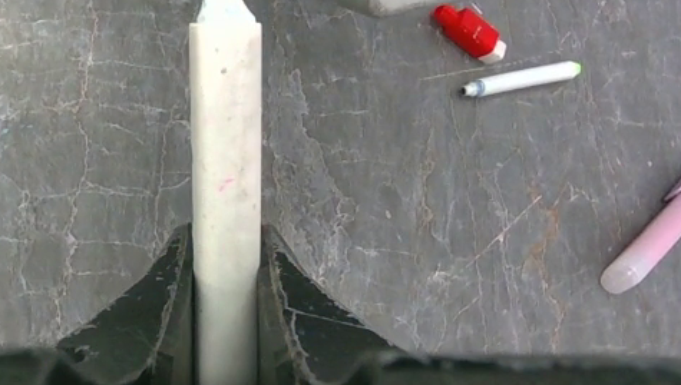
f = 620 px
* **closest between the spot at (164, 80) and the spot at (499, 7):** The spot at (164, 80)
* **the spot at (531, 321) distance from viewpoint:** 33.3 centimetres
* **the spot at (175, 6) distance from lens:** 24.0 centimetres
* **d(the spot at (531, 321), the spot at (159, 17)):** 23.3 centimetres
* **the spot at (159, 17) range from camera:** 23.7 centimetres
* **the spot at (43, 319) depth estimate:** 20.6 centimetres
* **the spot at (538, 22) distance from viewpoint:** 35.3 centimetres
